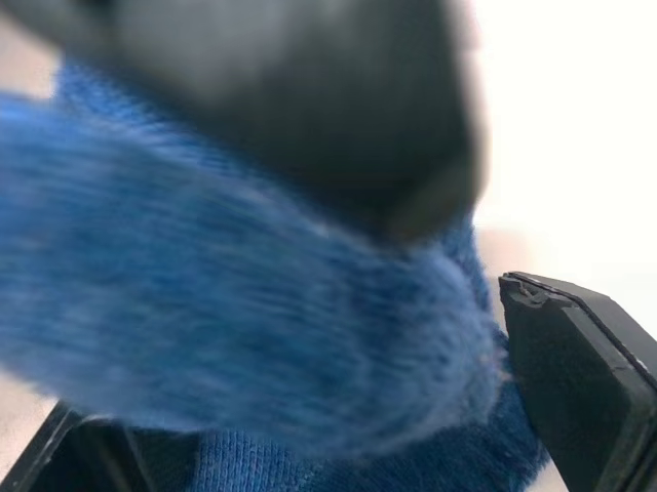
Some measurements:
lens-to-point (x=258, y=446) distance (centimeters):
8.1
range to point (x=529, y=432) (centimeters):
8.3
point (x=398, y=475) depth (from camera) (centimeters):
8.0
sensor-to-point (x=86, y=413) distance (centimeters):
6.9
